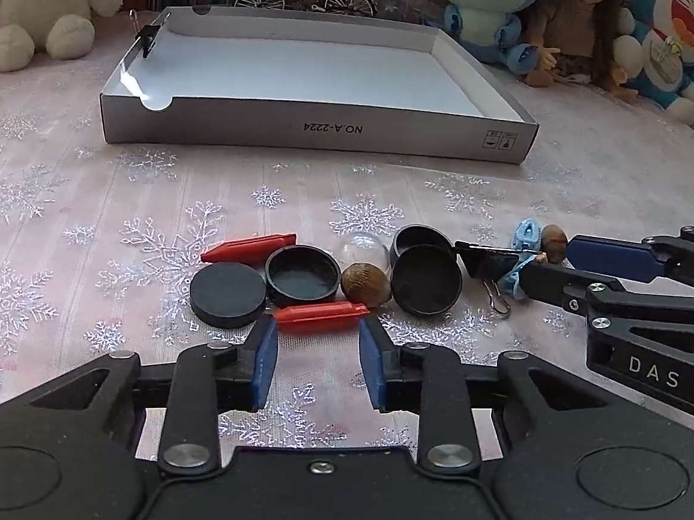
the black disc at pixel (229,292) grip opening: 32 millimetres.
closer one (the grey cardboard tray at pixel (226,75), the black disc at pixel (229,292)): The black disc.
